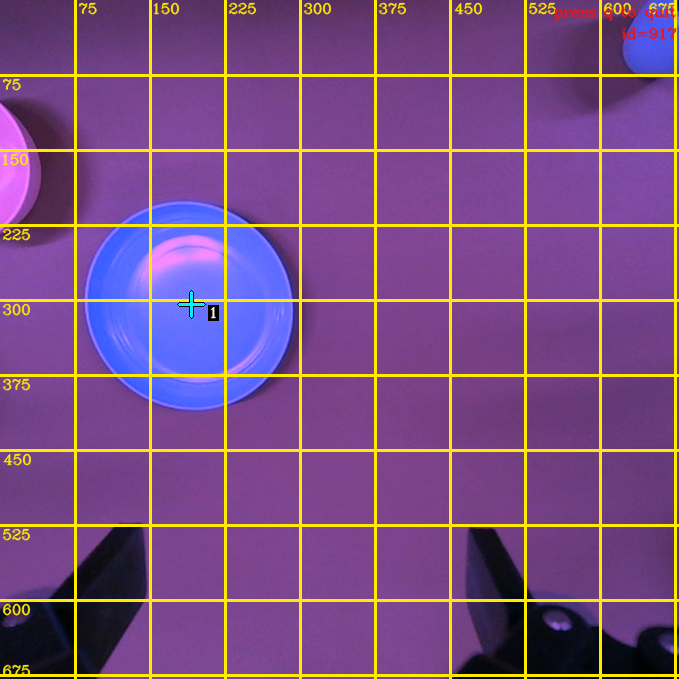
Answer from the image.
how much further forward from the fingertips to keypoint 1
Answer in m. 0.38 metres
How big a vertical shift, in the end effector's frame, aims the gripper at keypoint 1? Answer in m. up 0.05 metres
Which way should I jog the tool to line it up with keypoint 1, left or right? left
